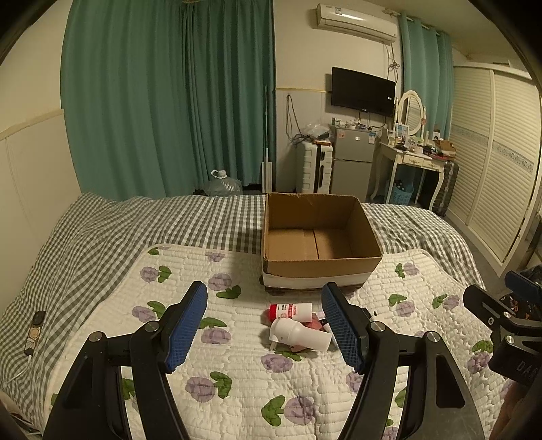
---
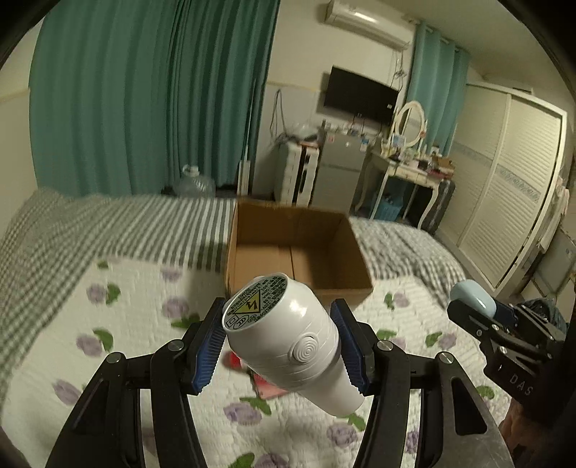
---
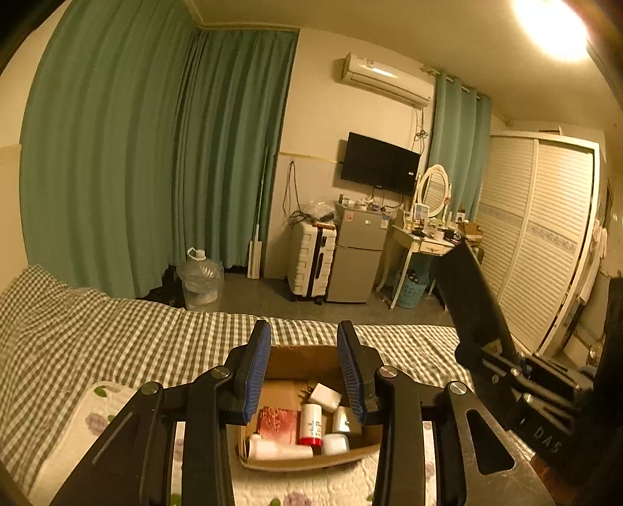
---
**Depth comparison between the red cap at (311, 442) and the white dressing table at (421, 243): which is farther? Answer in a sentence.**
Of the red cap at (311, 442) and the white dressing table at (421, 243), the one sitting further away is the white dressing table.

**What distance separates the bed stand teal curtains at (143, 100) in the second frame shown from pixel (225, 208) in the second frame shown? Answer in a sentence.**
Measured in 3D, the distance from the bed stand teal curtains at (143, 100) in the second frame shown to pixel (225, 208) in the second frame shown is 1.45m.

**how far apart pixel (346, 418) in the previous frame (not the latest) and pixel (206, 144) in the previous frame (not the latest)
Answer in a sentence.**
Pixel (206, 144) in the previous frame (not the latest) lies at a distance from pixel (346, 418) in the previous frame (not the latest) of about 2.25m.

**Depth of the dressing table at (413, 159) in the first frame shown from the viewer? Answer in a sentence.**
Along the camera's viewing axis, the dressing table at (413, 159) in the first frame shown is 1.53m out.

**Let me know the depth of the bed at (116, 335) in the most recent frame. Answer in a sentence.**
The bed at (116, 335) in the most recent frame sits 0.39m from the camera.

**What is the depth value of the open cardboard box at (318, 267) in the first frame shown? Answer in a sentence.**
From where the picture was taken, the open cardboard box at (318, 267) in the first frame shown is about 0.33m away.

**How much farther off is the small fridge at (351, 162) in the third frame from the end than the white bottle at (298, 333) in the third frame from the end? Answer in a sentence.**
Along the optical axis, the small fridge at (351, 162) in the third frame from the end lies beyond the white bottle at (298, 333) in the third frame from the end by 1.43m.

